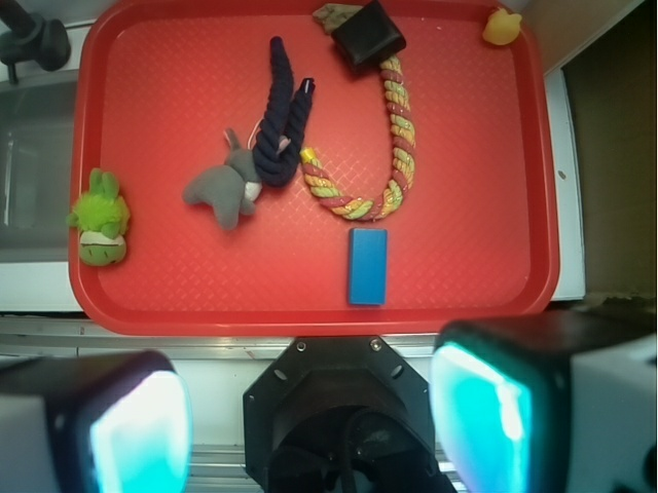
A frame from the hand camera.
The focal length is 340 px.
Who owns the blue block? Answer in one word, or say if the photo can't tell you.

Unknown

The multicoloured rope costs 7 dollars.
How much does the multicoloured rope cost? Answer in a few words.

7 dollars

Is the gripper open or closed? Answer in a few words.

It is open.

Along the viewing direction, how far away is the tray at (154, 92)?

Seen from the camera, the tray at (154, 92) lies at a depth of 28.3 centimeters.

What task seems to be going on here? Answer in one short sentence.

A robot seems to be getting ready to pick up one of the small items below it.

